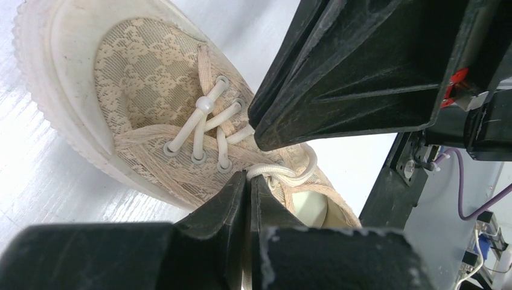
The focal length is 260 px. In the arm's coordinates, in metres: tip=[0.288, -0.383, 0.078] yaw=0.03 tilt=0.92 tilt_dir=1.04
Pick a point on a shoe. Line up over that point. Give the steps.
Shoe: at (143, 95)
Where the gripper would land: (204, 158)
Gap right in the picture ~ -0.049 m
Gap up in the picture ~ 0.045 m
Picture right, in the arm's axes = (cos(yaw), sin(yaw)) = (cos(0.03), sin(0.03)) = (1.000, 0.030)
Picture up, in the arm's axes = (-sin(yaw), cos(yaw)) = (-0.030, 1.000)
Move = gap right * picture right + gap up * picture up = -0.049 * (1.000, 0.030) + 0.045 * (-0.030, 1.000) = (-0.050, 0.044) m
New position = tip + move = (0.288, -0.383) + (-0.050, 0.044) = (0.238, -0.339) m
Length of the move = sqrt((-0.050)**2 + 0.044**2) = 0.067 m
Lined up to begin with (within 0.02 m)? 0.067 >= 0.02, so no
